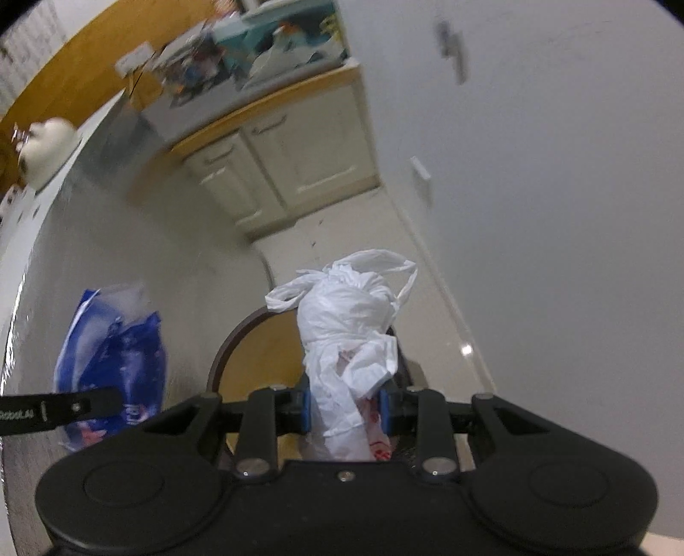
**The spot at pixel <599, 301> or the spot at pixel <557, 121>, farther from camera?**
the spot at pixel <599, 301>

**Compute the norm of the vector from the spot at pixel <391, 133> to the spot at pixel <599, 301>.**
65.7 cm

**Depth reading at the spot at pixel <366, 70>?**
65.7 cm

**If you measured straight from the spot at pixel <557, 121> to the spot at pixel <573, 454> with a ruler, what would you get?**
27.4 cm

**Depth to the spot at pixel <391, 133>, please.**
72.8 cm

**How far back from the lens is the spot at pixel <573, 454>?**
5.0 cm

